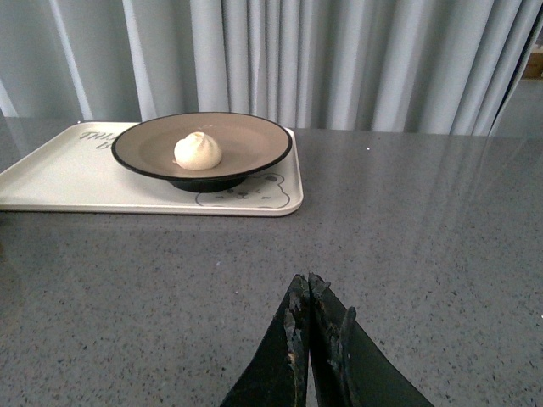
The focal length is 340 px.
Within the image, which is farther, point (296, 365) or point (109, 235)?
point (109, 235)

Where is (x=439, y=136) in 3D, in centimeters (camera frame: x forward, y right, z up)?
(63.1, 31.5, 13.3)

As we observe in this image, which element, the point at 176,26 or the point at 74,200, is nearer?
the point at 74,200

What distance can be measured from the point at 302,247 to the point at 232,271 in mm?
77

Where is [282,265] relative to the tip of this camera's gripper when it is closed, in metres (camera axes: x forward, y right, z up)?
(0.217, 0.003, -0.032)

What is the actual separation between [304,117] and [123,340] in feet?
1.67

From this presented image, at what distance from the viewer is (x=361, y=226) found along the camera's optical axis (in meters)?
0.38

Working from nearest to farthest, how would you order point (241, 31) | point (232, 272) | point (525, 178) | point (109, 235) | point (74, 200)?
point (232, 272) < point (109, 235) < point (74, 200) < point (525, 178) < point (241, 31)

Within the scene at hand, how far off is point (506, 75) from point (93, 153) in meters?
0.69

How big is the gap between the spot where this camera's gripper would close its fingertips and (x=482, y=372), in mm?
209

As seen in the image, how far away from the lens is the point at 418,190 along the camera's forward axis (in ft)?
1.48

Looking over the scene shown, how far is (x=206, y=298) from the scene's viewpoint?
0.28 m

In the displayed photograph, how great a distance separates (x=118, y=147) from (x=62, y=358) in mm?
263

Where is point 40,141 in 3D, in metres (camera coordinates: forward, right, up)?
(0.577, -0.400, 0.115)

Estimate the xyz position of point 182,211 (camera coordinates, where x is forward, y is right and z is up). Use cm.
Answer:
(37.7, -9.9, -0.4)

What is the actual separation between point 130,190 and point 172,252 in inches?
5.62

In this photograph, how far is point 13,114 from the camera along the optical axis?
657 mm

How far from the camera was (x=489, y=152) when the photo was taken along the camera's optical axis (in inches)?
22.55

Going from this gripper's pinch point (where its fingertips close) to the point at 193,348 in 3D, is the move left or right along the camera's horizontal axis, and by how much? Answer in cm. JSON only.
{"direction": "left", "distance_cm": 6.4}

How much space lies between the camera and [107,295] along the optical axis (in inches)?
11.07

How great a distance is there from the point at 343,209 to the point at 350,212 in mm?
10

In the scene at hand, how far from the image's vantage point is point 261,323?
0.26 m

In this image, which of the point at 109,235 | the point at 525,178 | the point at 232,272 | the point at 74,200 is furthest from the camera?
the point at 525,178

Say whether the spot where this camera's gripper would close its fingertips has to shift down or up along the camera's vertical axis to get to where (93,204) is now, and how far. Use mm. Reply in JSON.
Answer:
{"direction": "up", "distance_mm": 26}

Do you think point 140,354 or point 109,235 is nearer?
point 140,354

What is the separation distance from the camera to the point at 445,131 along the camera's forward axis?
64.7 cm

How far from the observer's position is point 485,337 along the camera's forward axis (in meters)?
0.25
